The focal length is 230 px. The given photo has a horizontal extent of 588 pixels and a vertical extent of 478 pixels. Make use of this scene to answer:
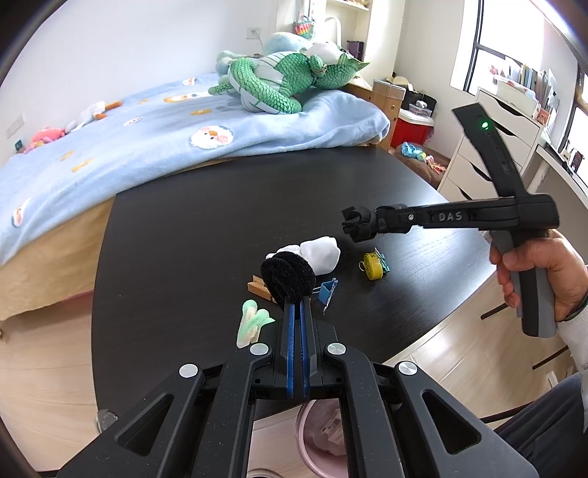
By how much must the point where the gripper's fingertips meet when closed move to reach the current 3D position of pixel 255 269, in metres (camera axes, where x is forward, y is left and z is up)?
(0.105, 0.043, 0.014)

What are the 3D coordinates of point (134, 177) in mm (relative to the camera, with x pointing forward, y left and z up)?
(319, 296, 132)

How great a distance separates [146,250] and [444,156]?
5.890 feet

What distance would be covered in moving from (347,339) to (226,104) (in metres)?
0.767

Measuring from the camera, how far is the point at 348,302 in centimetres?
21.6

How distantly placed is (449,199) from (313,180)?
0.965 meters

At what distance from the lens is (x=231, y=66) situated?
1.269ft

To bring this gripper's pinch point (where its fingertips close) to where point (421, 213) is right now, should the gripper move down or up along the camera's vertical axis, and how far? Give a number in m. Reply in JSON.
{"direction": "up", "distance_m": 0.065}

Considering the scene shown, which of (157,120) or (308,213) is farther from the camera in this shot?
(157,120)

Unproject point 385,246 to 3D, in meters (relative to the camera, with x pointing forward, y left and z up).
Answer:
(0.269, -0.111, 0.003)

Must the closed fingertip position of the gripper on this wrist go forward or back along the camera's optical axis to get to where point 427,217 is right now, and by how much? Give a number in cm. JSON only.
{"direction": "forward", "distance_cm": 2.8}

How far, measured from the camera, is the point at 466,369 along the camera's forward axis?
1.604 feet

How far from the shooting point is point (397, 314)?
209mm

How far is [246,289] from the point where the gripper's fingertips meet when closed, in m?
0.101

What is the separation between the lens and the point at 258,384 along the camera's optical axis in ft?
0.217

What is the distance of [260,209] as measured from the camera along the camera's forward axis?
0.983ft

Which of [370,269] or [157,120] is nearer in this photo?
[370,269]

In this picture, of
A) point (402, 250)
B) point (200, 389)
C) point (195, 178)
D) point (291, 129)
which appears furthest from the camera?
point (291, 129)

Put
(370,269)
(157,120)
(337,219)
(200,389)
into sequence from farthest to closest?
(157,120) > (337,219) > (370,269) > (200,389)

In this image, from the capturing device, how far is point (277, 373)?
71 millimetres

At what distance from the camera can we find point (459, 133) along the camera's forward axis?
116.2 centimetres

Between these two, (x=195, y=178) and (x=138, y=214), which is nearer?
(x=138, y=214)

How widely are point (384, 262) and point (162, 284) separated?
0.248 m

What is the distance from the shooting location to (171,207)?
0.294 m

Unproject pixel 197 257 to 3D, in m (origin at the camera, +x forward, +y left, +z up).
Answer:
(0.239, 0.112, -0.009)

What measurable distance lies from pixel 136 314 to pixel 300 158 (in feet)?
1.212

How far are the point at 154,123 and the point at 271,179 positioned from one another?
1.637ft
